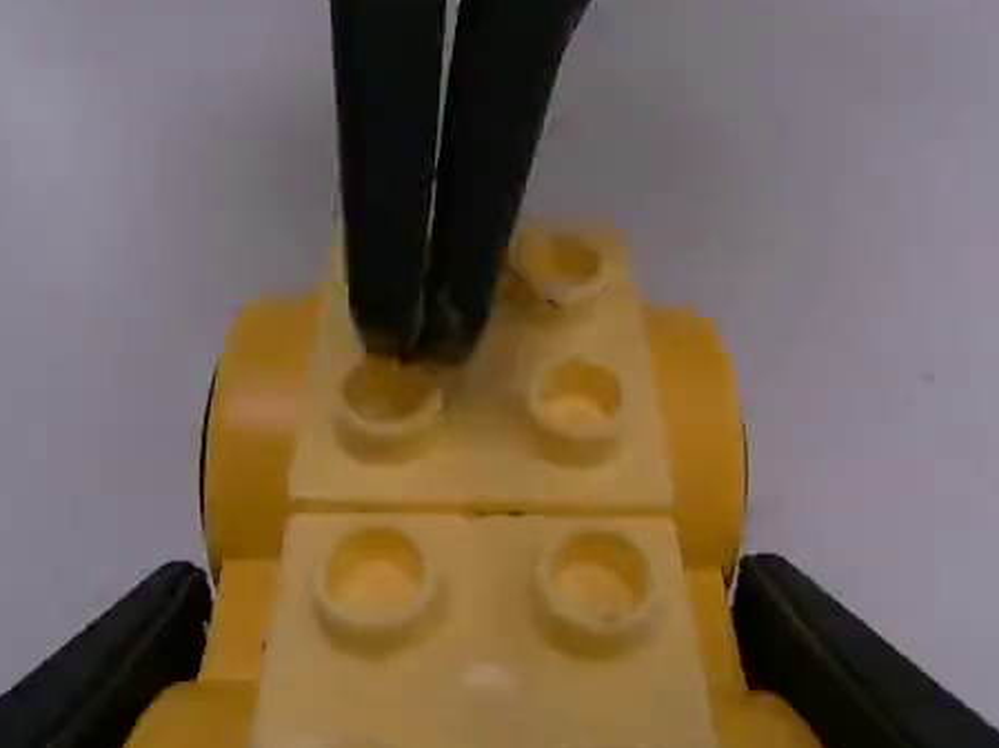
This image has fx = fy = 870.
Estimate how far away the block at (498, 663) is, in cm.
6.4
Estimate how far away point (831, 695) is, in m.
0.070
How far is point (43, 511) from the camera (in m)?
0.112
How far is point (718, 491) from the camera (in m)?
0.082
